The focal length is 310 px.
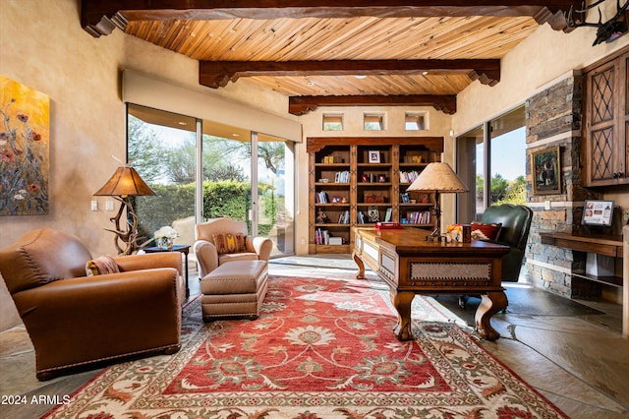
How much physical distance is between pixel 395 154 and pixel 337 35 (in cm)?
299

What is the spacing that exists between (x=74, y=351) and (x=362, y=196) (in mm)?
5750

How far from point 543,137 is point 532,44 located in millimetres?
1329

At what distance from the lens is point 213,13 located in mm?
3268

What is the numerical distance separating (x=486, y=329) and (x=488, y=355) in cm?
30

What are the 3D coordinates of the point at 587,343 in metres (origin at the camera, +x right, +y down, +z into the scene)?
(2.02, 1.00, 2.26)

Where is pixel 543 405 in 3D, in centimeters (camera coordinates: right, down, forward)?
(117, 100, 155)

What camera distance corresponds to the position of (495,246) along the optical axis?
7.24 ft

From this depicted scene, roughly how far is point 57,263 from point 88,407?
941mm

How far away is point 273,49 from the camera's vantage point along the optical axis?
4.51 m

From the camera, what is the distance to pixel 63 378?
1.84 m

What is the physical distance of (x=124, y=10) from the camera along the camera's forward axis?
322 cm

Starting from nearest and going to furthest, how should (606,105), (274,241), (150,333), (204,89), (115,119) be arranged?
(150,333) → (606,105) → (115,119) → (204,89) → (274,241)

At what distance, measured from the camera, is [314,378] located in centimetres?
182

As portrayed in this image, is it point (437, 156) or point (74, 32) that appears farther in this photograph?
point (437, 156)

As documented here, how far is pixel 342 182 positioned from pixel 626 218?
4.40 metres

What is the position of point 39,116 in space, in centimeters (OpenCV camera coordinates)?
(-251, -85, 278)

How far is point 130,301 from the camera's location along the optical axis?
1927 millimetres

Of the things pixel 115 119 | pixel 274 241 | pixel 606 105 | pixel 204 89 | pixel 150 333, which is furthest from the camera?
pixel 274 241

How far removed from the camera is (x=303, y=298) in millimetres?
3357

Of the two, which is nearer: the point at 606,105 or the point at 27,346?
the point at 27,346

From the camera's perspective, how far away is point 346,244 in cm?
670
